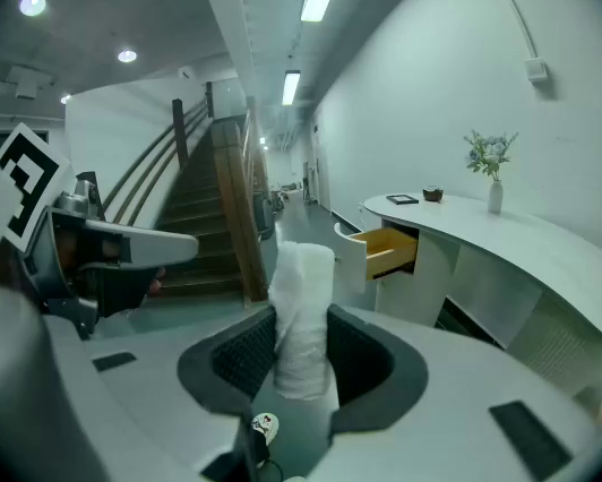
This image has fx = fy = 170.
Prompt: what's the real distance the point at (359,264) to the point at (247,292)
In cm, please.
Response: 97.1 centimeters

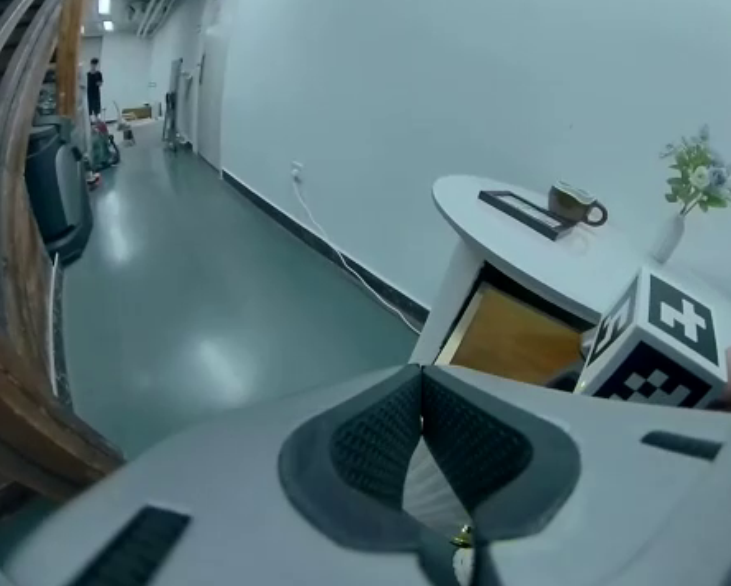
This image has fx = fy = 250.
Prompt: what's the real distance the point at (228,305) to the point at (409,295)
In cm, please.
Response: 81.4 centimeters

